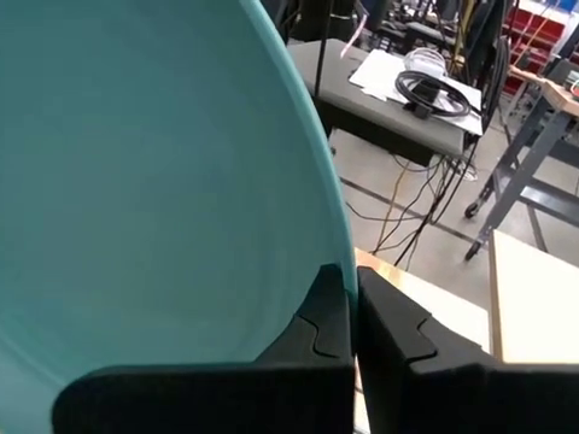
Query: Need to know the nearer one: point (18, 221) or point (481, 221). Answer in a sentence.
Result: Point (18, 221) is closer to the camera.
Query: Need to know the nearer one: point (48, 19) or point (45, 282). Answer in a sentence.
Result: Point (48, 19) is closer to the camera.
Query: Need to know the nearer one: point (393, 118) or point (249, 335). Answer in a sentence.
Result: Point (249, 335) is closer to the camera.
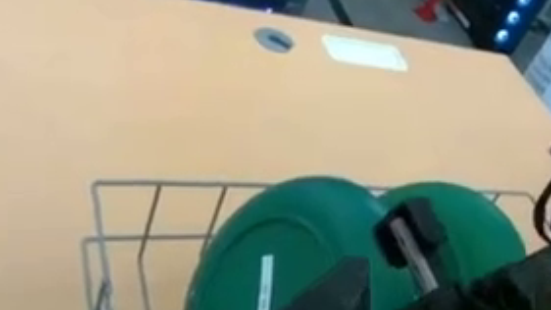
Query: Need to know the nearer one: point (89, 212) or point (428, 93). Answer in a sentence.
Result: Point (89, 212) is closer to the camera.
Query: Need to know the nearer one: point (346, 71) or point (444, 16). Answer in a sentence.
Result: Point (346, 71) is closer to the camera.
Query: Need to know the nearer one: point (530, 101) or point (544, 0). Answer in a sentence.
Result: Point (530, 101) is closer to the camera.
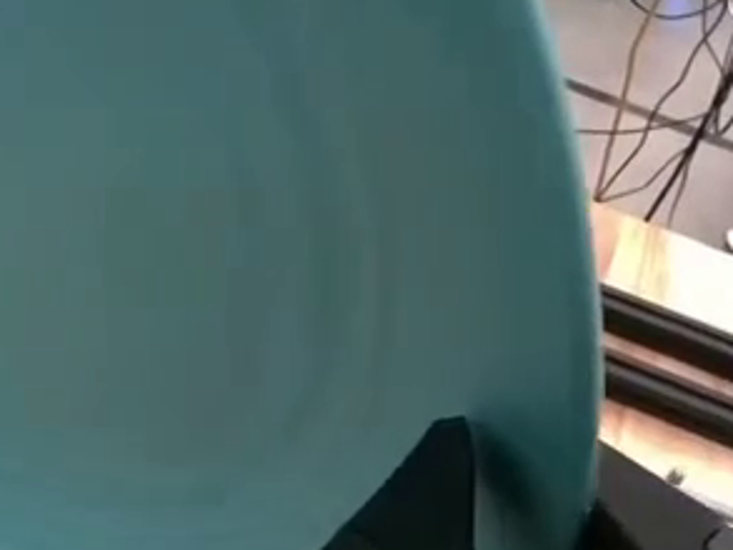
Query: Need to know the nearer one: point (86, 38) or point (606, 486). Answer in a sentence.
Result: Point (606, 486) is closer to the camera.
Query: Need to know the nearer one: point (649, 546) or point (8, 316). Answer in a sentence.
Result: Point (649, 546) is closer to the camera.
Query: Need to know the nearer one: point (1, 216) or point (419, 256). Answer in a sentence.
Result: Point (419, 256) is closer to the camera.
